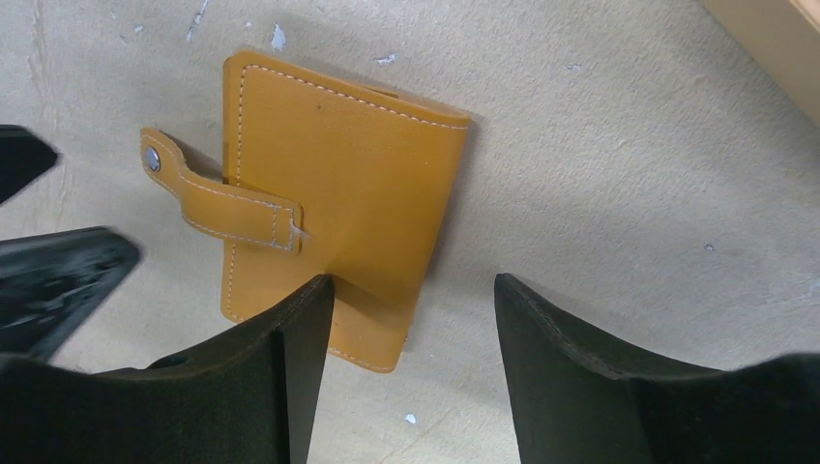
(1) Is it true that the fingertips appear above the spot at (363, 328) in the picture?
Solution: yes
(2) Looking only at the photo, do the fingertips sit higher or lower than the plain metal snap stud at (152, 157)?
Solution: lower
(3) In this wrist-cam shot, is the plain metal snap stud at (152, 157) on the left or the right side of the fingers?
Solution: left
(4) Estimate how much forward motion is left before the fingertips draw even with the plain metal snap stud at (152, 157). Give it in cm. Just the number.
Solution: 4.1
